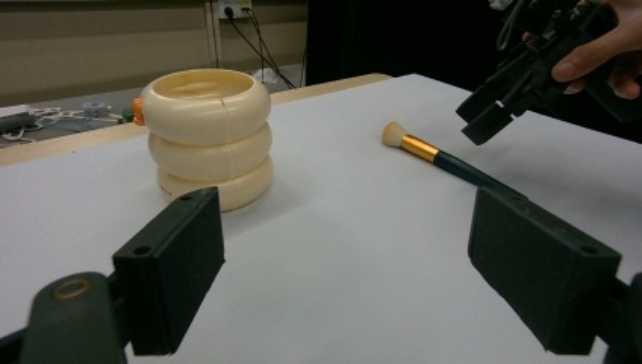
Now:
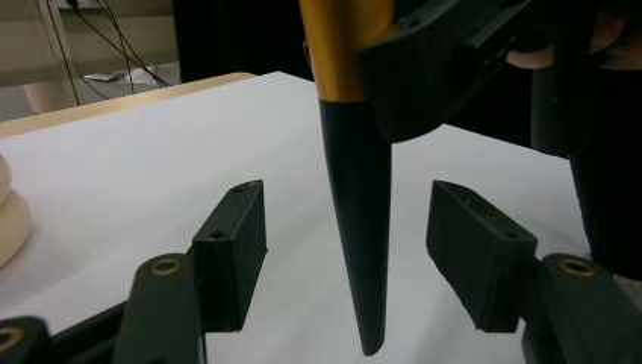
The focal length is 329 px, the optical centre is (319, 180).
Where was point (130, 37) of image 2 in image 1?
[267, 41]
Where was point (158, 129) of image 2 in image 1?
[327, 116]
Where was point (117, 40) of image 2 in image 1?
[257, 44]
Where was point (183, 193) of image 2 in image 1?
[360, 164]
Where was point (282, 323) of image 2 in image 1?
[456, 262]
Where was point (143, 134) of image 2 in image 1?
[317, 118]
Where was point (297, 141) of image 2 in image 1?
[443, 134]
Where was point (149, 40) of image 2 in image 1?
[280, 43]
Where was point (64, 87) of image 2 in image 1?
hidden
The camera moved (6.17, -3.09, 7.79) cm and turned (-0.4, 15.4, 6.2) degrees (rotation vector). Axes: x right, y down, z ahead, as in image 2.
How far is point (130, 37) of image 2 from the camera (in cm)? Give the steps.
In image 1: (267, 41)
Lens distortion: small
With the camera's turn undone = (267, 41) rotated by (0.4, -15.4, -6.2) degrees = (153, 38)
Parallax in x = 153 - 130 = 23 px
Pixels from centre = 153 - 319 = -166 px
Depth = (focal length * move right - pixels from centre * move ahead) / parallax = (329 * 6.17 - (-166) * 7.79) / 23 = (2029.93 - (-1293.14)) / 23 = 3323.07 / 23 = 144.5 cm
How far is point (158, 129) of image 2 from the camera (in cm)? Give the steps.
In image 1: (327, 116)
Lens distortion: small
With the camera's turn undone = (327, 116) rotated by (0.4, -15.4, -6.2) degrees = (230, 116)
Parallax in x = 230 - 158 = 72 px
Pixels from centre = 230 - 319 = -89 px
Depth = (focal length * move right - pixels from centre * move ahead) / parallax = (329 * 6.17 - (-89) * 7.79) / 72 = (2029.93 - (-693.31)) / 72 = 2723.24 / 72 = 37.8 cm
